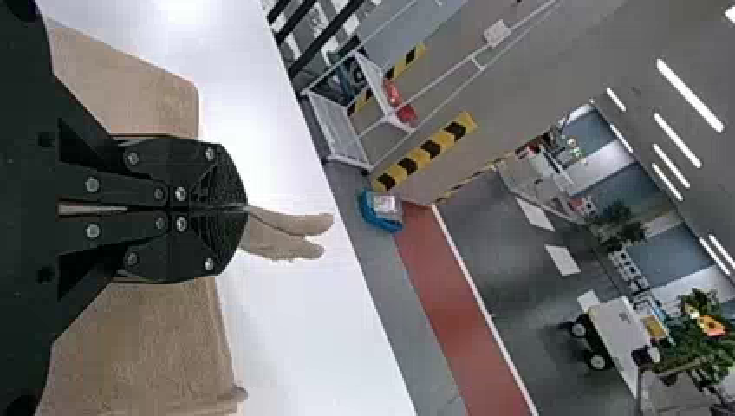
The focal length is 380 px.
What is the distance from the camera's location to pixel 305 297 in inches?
18.46

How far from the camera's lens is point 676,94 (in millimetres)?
5562

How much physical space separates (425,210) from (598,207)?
477.83 inches

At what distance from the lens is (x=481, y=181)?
5214 millimetres

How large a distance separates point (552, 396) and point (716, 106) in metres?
4.233

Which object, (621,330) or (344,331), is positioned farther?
(621,330)

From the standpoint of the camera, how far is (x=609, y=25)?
188.0 cm

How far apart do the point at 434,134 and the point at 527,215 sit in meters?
4.773

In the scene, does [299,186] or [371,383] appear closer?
[371,383]

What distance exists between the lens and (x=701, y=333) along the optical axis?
7.050 m

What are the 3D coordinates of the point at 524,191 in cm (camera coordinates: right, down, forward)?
(293.9, -28.9, 730.2)

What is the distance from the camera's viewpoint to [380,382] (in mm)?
481

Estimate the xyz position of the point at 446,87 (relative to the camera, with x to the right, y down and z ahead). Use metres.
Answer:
(0.447, -0.727, 2.296)

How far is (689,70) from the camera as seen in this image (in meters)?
4.645

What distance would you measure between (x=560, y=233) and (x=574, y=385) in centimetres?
523.2

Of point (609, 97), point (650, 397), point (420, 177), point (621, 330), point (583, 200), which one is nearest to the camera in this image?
point (420, 177)

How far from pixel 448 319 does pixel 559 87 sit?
1.584m

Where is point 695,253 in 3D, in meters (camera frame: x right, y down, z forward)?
(9.962, 1.468, 11.505)

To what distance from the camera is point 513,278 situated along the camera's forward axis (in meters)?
3.999

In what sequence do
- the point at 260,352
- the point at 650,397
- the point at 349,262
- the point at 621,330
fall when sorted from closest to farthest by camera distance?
the point at 260,352
the point at 349,262
the point at 621,330
the point at 650,397

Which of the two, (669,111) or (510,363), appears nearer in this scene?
(510,363)

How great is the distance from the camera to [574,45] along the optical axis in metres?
1.917

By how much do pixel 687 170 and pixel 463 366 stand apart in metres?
8.159
